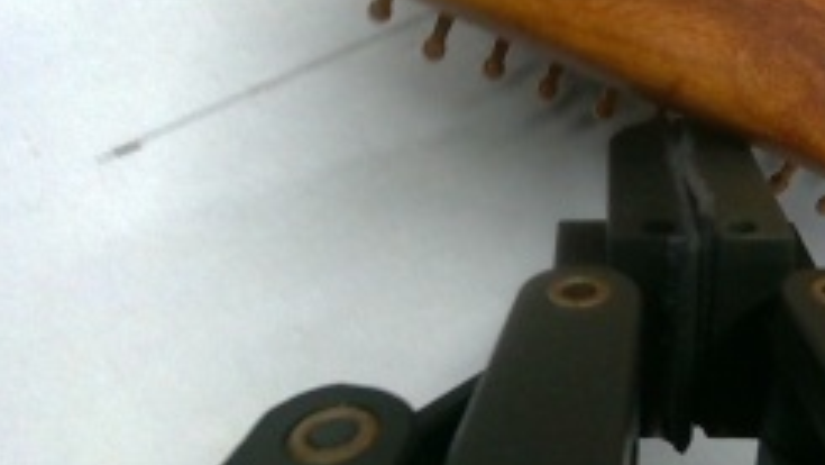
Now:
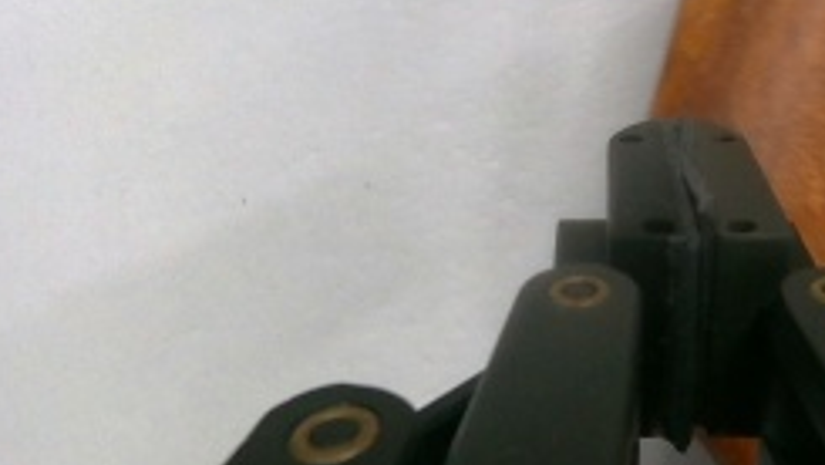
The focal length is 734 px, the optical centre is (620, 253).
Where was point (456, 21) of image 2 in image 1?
out of view
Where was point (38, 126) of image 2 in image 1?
out of view
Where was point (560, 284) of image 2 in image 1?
on the gripper
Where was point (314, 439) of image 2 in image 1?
on the gripper
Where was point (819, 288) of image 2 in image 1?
on the gripper
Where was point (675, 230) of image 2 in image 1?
on the gripper
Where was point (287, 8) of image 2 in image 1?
out of view
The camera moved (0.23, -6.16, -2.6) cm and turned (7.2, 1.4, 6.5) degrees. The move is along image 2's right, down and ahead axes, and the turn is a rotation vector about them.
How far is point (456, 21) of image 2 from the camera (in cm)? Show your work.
Same point in image 1: out of view, so can't triangulate
Depth by eye ≈ 16.9 cm
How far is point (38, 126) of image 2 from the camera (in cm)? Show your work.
Same point in image 1: out of view, so can't triangulate
Depth by eye ≈ 15.4 cm
